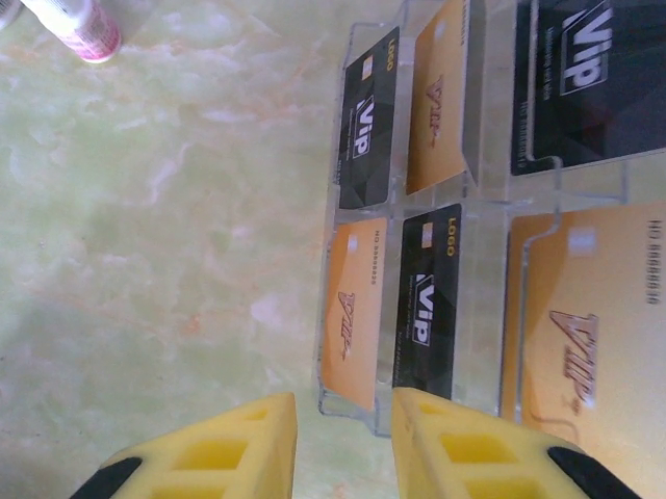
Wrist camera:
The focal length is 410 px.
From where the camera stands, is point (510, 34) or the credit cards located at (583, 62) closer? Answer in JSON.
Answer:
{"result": "credit cards located at (583, 62)"}
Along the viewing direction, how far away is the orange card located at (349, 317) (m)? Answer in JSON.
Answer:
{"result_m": 0.202}
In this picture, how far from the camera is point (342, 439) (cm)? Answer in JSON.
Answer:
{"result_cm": 22.2}
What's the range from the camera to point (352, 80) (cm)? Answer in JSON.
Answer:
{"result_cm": 22.3}
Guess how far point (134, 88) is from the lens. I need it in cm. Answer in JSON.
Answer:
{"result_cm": 23.8}
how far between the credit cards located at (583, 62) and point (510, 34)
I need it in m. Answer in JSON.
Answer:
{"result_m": 0.041}
